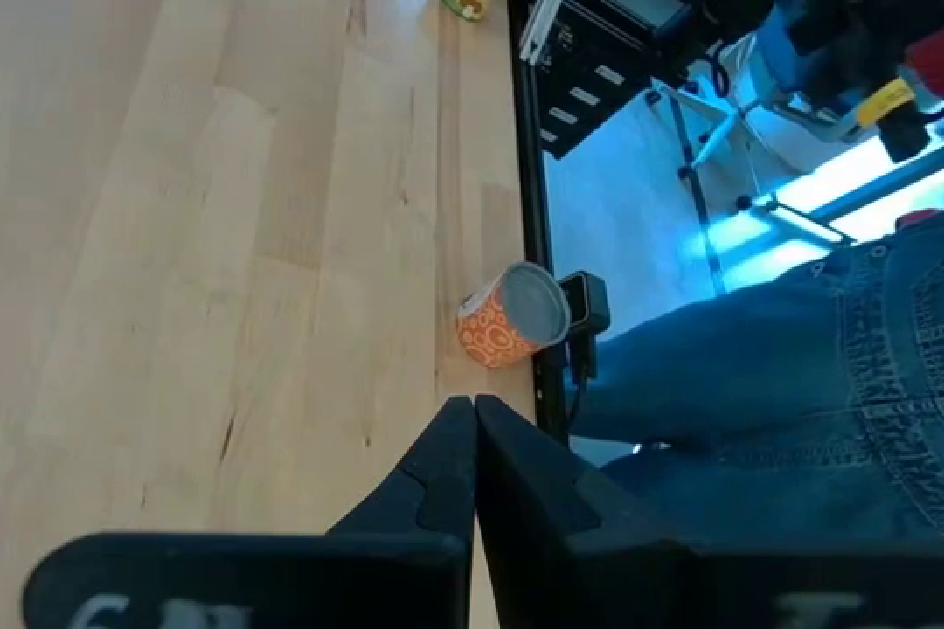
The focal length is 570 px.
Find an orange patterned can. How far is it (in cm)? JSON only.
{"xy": [511, 322], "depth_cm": 39.6}
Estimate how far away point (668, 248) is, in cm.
228.1
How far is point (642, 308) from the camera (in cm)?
204.2
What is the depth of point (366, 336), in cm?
39.8
